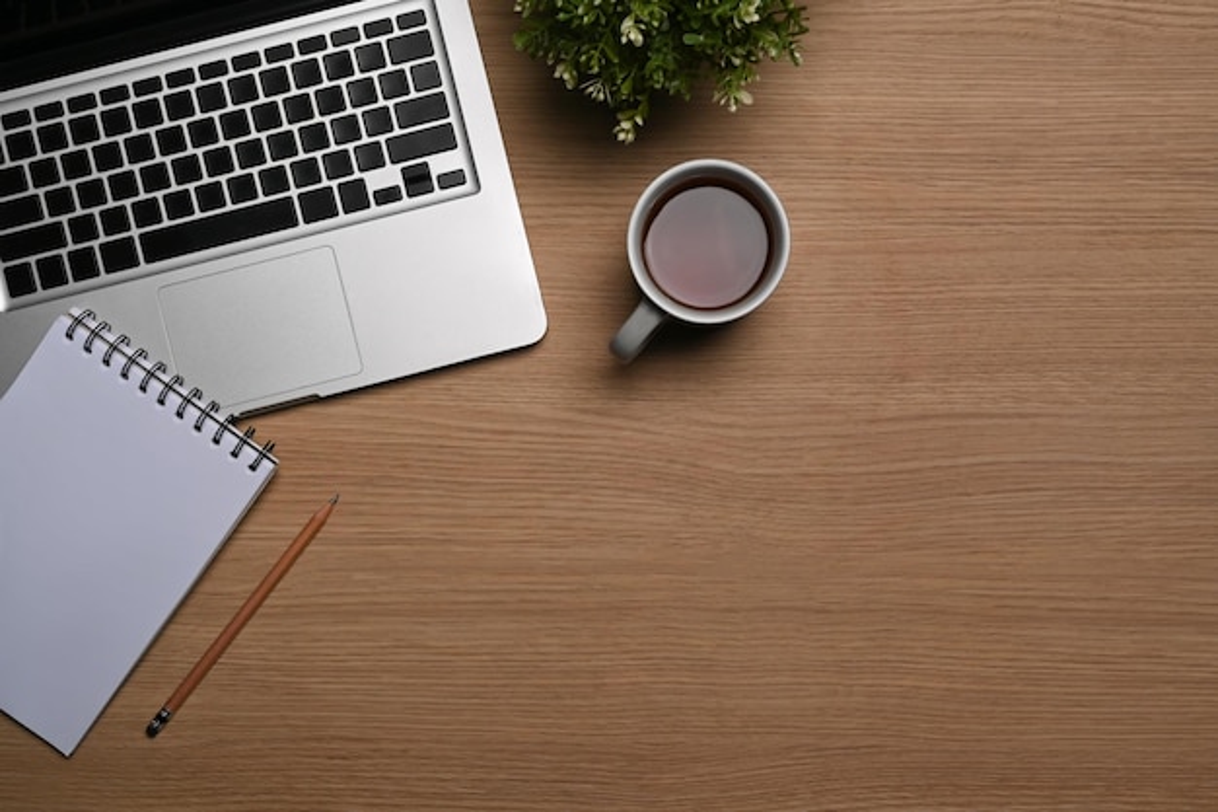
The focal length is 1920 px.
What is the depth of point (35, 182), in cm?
109.0
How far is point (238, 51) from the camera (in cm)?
108.6
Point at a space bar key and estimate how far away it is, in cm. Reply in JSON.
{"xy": [218, 230], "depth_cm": 108.5}
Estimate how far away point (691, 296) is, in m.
1.067
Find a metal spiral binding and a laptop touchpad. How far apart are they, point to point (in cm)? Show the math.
Metal spiral binding: at (166, 386), depth: about 107.9 cm
Laptop touchpad: at (261, 330), depth: about 108.6 cm
Difference in the image plane: about 6.2 cm
Depth difference = 108.6 - 107.9 = 0.7 cm
Total distance = sqrt(difference in the image plane^2 + depth difference^2) = sqrt(6.2^2 + 0.7^2) = 6.2 cm
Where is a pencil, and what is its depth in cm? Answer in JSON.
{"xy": [240, 618], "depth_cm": 108.5}
